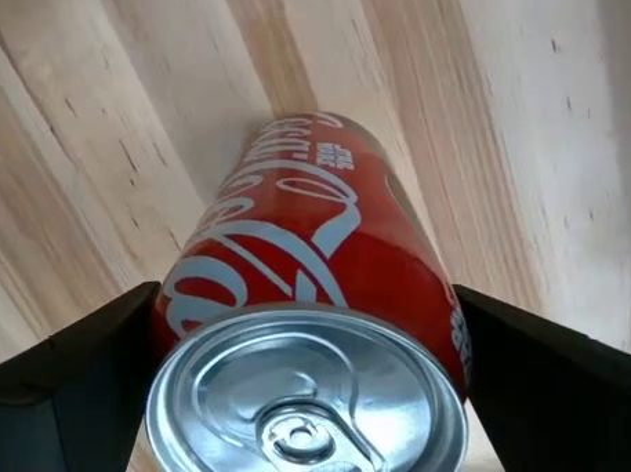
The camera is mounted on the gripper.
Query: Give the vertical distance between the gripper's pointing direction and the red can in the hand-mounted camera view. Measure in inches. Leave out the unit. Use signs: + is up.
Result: 1.0
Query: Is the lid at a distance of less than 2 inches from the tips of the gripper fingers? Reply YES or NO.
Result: YES.
